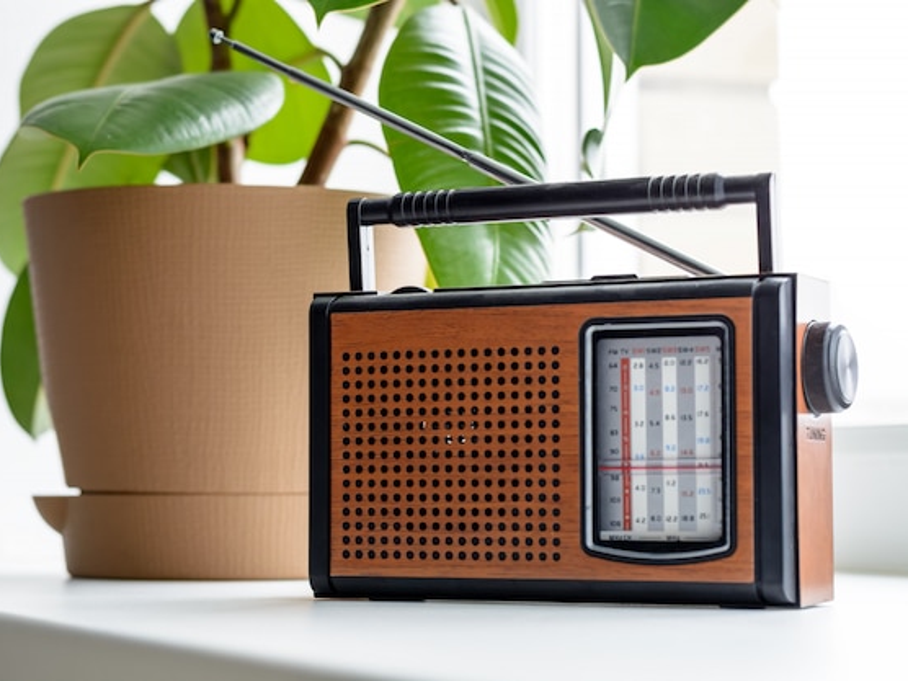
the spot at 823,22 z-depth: 153.4 cm.
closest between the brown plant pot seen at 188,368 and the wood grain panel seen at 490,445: The wood grain panel.
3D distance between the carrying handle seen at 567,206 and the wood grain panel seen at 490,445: 11.9 cm.
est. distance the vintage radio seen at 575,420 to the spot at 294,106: 52.8 cm.
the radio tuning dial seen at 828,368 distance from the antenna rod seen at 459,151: 24.3 cm.
